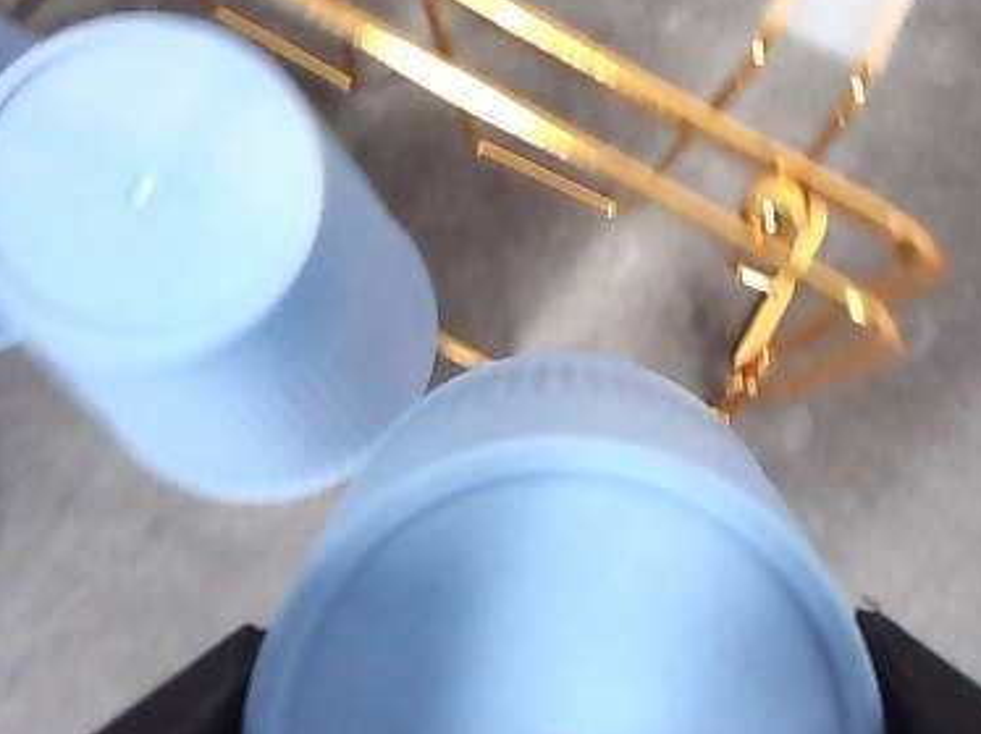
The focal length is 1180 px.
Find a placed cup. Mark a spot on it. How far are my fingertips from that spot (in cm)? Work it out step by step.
Where the fingertips would meet: pixel (565, 663), depth ≈ 12.3 cm
Placed cup: pixel (567, 730), depth ≈ 10.2 cm
Ahead = object depth - fingertip depth = 10.2 - 12.3 = -2.1 cm
Right of the fingertips ≈ 0.0 cm
Down from the fingertips ≈ 0.1 cm
Distance = √(ahead² + right² + down²) = √((-2.1)² + 0.0² + 0.1²) = 2.1 cm
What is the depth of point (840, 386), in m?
0.33
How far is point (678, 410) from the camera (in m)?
0.12
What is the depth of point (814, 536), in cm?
32.2
